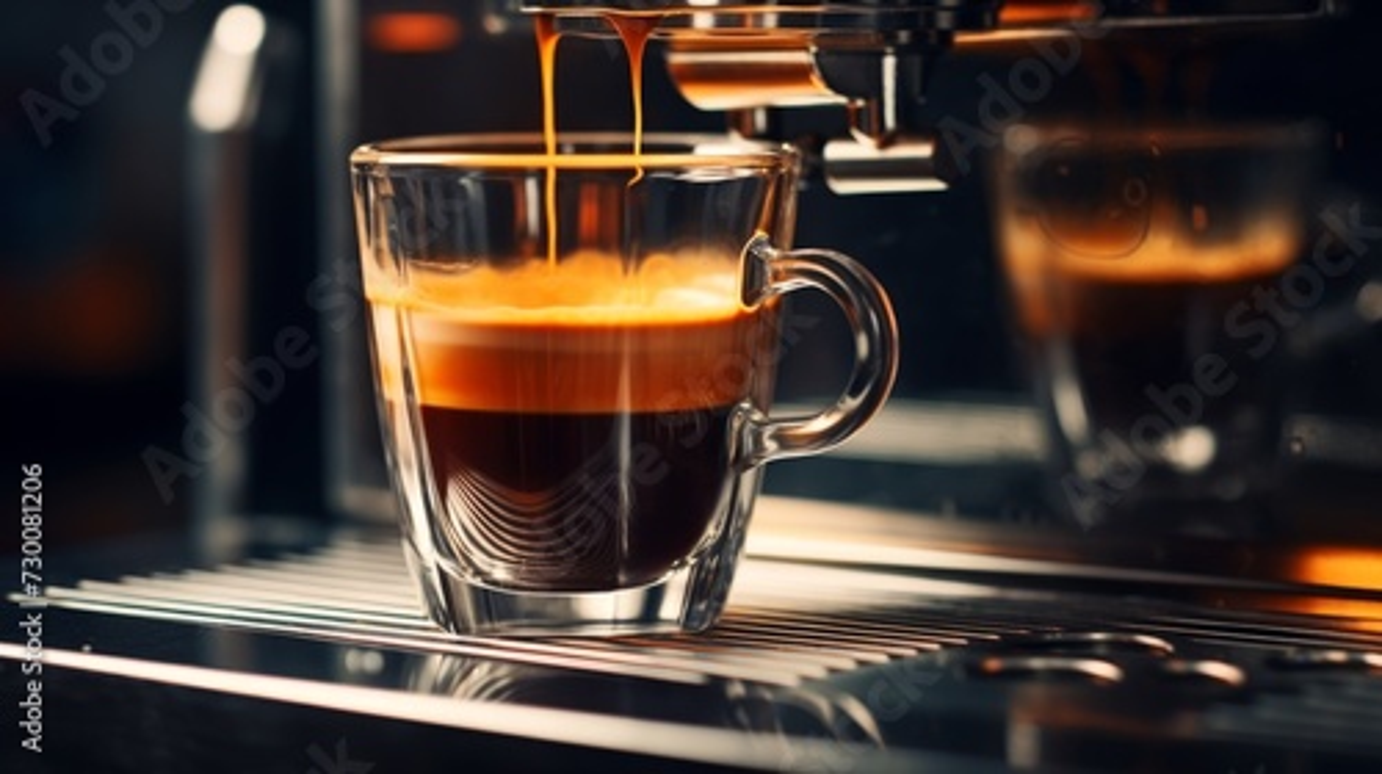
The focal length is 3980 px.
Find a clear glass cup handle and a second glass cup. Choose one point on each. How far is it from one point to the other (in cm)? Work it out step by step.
Clear glass cup handle: pixel (866, 346), depth ≈ 58.5 cm
Second glass cup: pixel (590, 369), depth ≈ 56.9 cm
Gap across the image ≈ 4.0 cm
Depth gap = 58.5 − 56.9 = 1.6 cm
Straight-line distance = √(gap across the image² + depth gap²) = √(4.0² + 1.6²) = 4.3 cm
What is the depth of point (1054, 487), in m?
0.625
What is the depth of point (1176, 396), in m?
0.611
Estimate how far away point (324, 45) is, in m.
0.713
